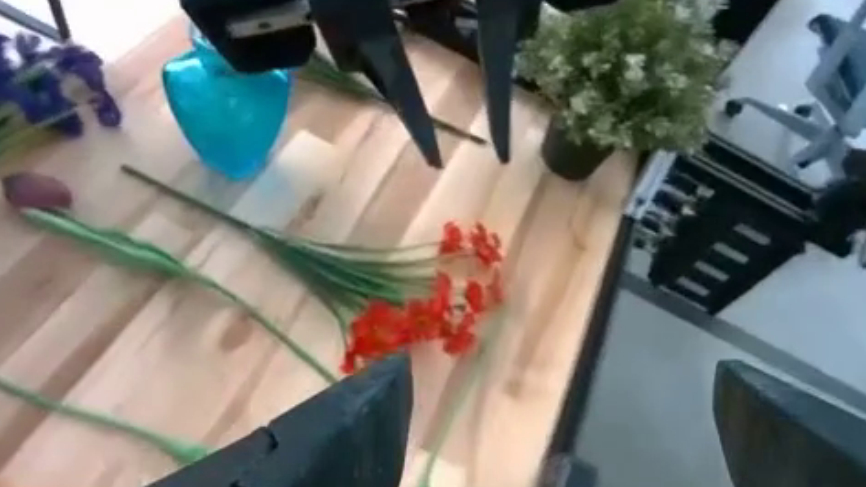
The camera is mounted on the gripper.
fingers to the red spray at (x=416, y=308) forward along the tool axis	32.8cm
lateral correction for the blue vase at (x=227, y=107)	Left
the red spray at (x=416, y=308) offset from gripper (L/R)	Left by 9.0cm
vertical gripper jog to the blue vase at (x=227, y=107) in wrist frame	Up by 3.1cm
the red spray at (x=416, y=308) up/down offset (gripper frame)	Down by 11.8cm
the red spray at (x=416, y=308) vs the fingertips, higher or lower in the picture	Higher
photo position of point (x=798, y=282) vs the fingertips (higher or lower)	Higher
